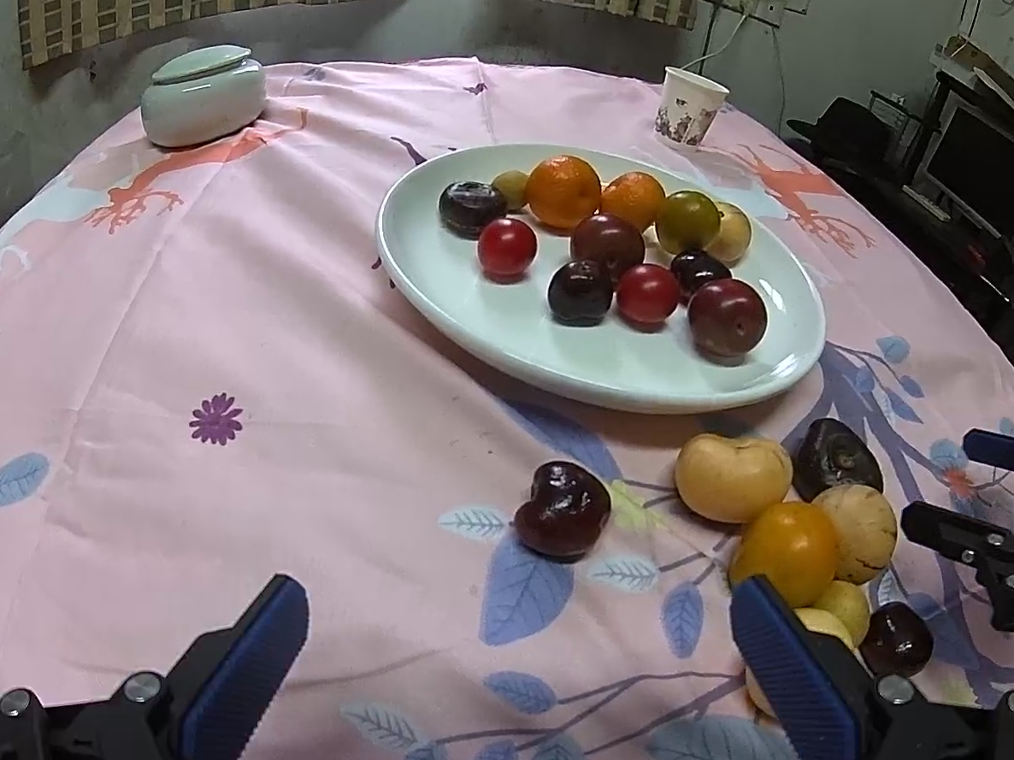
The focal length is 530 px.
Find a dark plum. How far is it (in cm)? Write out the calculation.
Location: (563, 508)
Edge pixels: (543, 556), (584, 468)
Size in the image = √((584 − 543)² + (556 − 468)²) = 97 px
True size ≈ 3.3 cm
Distance from the camera = focal length × true size ÷ size in the image = 530 × 3.3 ÷ 97 = 18.0 cm
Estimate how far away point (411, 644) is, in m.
0.152
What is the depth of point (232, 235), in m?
0.282
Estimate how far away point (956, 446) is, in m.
0.250
